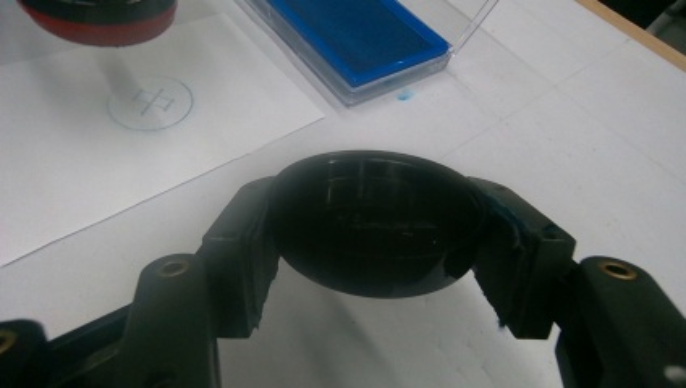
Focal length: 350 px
Prompt: Does the black dome cap at [372, 222] fall at a range of less than 0.21 m from the camera? True or false?
Response: true

Prompt: The point at [201, 76] closer than 0.3 m to the lens? True or false?
Response: true

Prompt: Next: the point at [65, 290] or the point at [536, 125], which is closer to the camera? Reply in plain English.
Response: Between the point at [65, 290] and the point at [536, 125], the one closer to the camera is the point at [65, 290].

Prompt: Tell me the distance from the viewpoint to the point at [114, 157]. Answer in m. Reply in plain English.
Response: From the look of it, the point at [114, 157] is 0.154 m from the camera.

Prompt: Find the distance between the point at [468, 80] and the camera. Answer in m. Reply in plain English.
Response: From the viewpoint of this photo, the point at [468, 80] is 0.238 m away.

Prompt: The point at [508, 89] — depth, in m? Reply in plain English.
Response: Relative to the camera, the point at [508, 89] sits at a depth of 0.241 m.

Prompt: How far away does the point at [583, 301] sit from the point where this was shot, in m? Reply in plain English.
Response: Measured from the camera, the point at [583, 301] is 0.063 m away.

